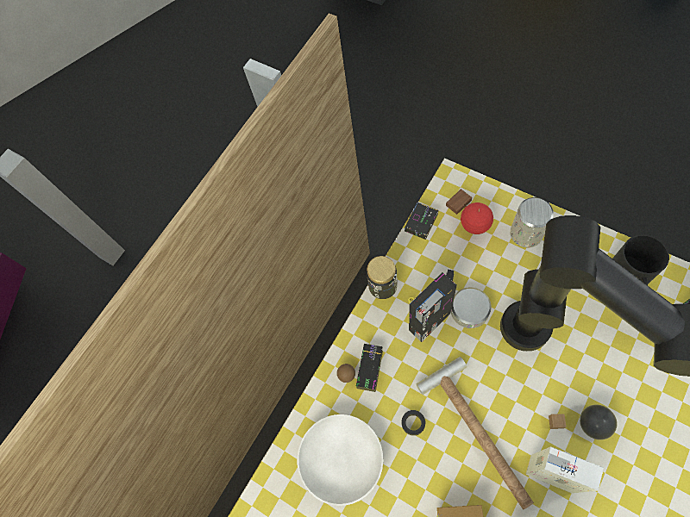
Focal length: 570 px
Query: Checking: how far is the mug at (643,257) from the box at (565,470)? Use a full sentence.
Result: The straight-line distance between the mug at (643,257) and the box at (565,470) is 0.5 m.
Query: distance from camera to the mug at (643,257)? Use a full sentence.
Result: The mug at (643,257) lies at roughly 1.3 m from the camera.
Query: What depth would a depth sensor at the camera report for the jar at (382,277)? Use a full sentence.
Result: The range from the camera to the jar at (382,277) is 1.2 m.
